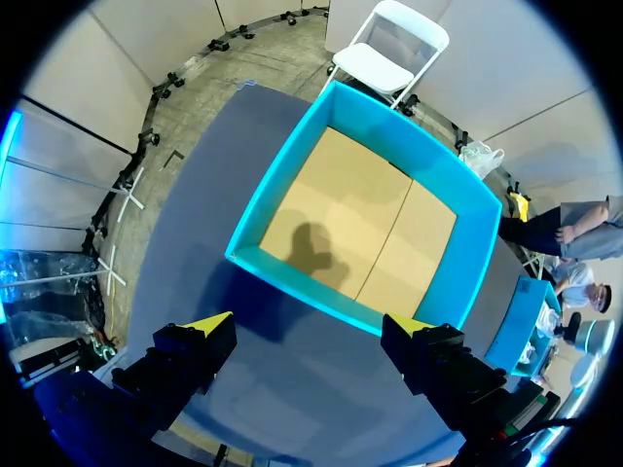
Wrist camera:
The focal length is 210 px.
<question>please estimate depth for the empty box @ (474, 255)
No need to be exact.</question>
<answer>29 cm</answer>
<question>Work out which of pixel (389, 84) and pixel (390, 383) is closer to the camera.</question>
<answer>pixel (390, 383)</answer>
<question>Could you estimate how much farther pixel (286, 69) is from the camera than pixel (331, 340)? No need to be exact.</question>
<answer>79 cm</answer>
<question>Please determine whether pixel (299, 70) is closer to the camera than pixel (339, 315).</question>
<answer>no</answer>
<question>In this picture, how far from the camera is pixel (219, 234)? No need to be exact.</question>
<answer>37 cm</answer>
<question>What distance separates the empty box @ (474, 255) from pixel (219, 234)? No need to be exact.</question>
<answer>49 cm</answer>
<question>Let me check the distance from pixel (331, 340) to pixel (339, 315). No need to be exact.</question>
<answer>18 cm</answer>
